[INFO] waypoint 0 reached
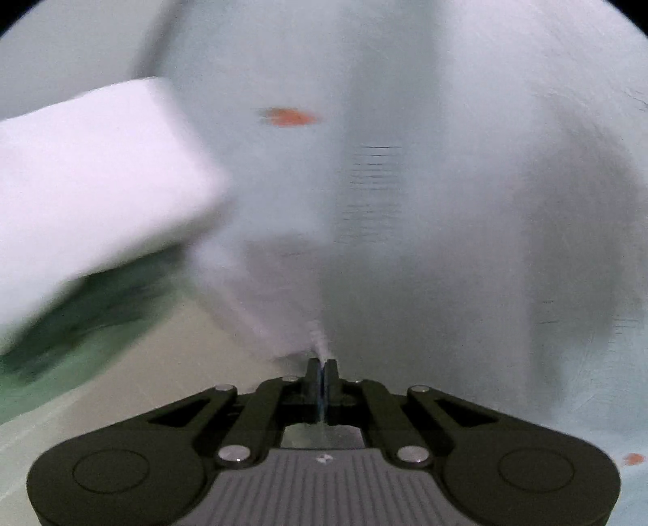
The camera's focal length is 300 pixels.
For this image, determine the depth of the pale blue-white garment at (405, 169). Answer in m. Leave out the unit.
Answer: 0.303
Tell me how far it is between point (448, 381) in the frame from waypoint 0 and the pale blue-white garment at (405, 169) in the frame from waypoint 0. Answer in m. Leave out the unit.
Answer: 0.263
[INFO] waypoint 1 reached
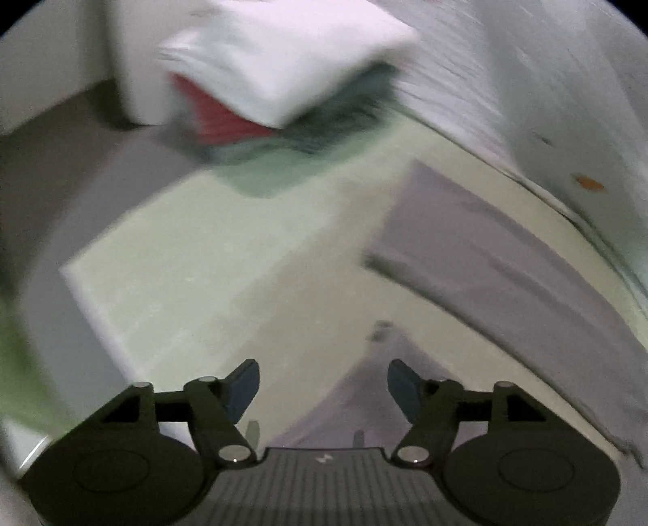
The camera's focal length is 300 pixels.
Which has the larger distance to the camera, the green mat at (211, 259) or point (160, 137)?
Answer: point (160, 137)
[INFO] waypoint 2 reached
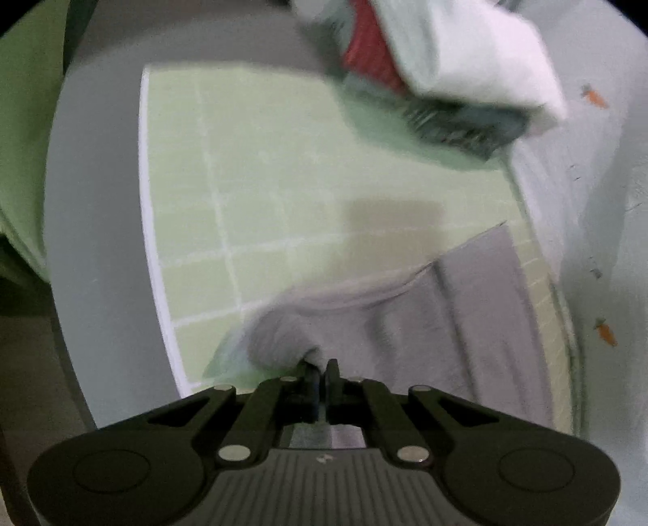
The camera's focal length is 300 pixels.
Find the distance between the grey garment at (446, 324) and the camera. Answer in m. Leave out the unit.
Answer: 0.275
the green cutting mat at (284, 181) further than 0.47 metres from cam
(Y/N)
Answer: N
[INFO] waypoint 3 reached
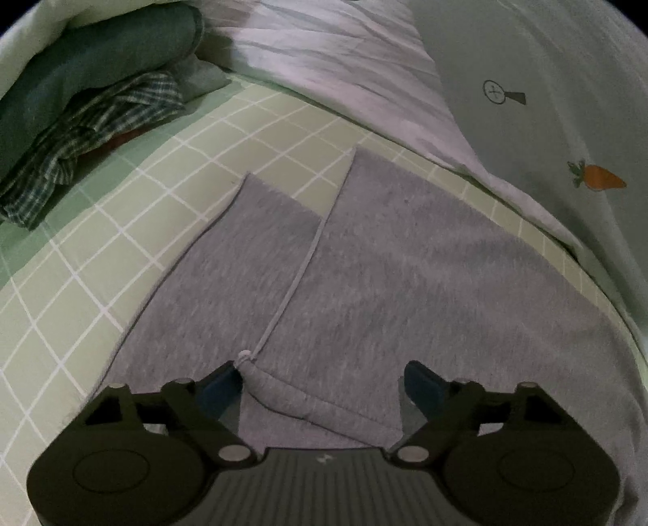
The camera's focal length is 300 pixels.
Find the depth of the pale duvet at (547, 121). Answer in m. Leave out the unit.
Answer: 0.190
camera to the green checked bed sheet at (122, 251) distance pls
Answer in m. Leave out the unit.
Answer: 0.139
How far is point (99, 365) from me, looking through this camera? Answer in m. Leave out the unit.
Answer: 0.112
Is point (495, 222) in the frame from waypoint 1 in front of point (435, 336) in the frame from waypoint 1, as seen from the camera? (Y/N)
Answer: N
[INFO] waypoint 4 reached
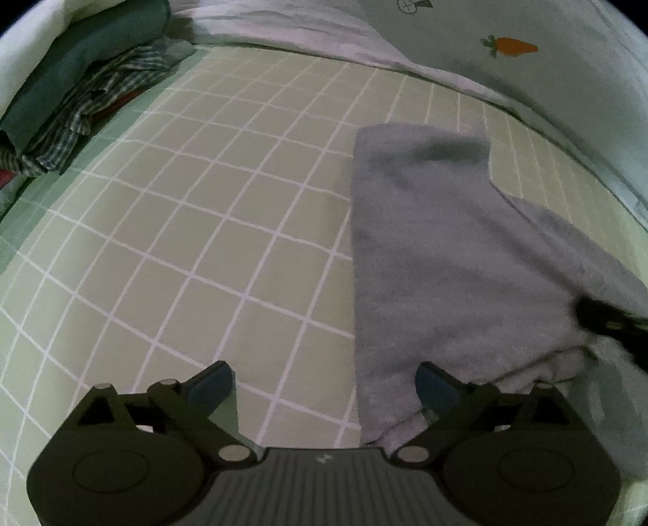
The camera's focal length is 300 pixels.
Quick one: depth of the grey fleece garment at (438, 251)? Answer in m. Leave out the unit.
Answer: 0.175
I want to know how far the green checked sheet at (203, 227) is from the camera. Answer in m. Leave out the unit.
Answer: 0.178
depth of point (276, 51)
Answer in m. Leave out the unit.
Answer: 0.294
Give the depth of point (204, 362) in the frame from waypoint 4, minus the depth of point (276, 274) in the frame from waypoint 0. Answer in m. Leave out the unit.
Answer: -0.281
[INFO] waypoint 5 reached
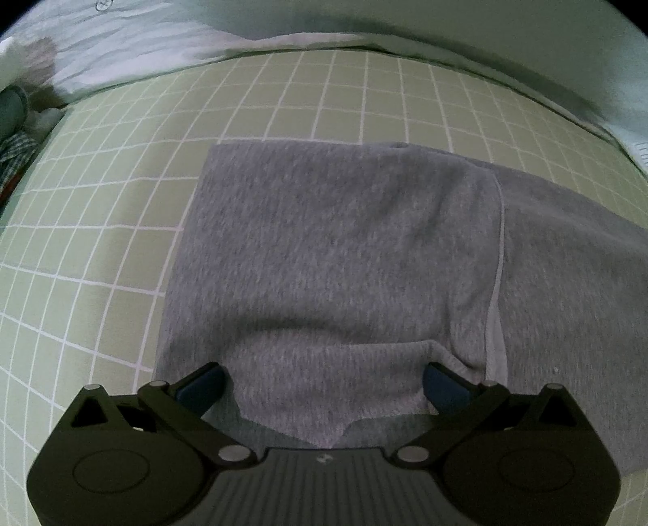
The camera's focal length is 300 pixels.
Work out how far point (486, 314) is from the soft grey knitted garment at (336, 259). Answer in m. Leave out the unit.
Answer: 0.087
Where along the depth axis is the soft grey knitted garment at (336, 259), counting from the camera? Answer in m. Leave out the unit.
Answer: 0.156
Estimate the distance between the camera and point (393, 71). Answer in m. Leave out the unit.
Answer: 0.253
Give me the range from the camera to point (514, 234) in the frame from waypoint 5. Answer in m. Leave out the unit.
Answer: 0.168
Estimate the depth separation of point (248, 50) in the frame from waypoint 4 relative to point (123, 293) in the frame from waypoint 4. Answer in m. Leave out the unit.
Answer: 0.137
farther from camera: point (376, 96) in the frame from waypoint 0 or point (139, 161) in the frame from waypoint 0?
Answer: point (376, 96) in the frame from waypoint 0
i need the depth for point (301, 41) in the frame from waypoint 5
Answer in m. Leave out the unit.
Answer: 0.260
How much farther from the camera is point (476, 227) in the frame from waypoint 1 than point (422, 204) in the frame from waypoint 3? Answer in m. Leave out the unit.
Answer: 0.159
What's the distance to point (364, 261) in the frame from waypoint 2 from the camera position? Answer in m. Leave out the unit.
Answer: 0.241
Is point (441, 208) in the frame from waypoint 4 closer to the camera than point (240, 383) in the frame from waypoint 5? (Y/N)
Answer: N
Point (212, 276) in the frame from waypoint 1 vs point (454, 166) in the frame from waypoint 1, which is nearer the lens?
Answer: point (212, 276) in the frame from waypoint 1
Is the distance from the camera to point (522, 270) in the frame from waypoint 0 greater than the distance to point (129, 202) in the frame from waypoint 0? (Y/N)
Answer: Y
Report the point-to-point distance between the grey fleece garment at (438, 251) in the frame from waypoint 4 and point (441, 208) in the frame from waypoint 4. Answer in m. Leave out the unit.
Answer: 0.048
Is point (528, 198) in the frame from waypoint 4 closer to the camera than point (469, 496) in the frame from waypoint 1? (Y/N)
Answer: N
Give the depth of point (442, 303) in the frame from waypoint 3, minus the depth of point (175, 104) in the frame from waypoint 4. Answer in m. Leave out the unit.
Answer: -0.060
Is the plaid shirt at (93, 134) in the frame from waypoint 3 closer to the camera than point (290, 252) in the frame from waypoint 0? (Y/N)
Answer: Y
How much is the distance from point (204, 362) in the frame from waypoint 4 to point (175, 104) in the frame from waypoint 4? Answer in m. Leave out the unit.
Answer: 0.252
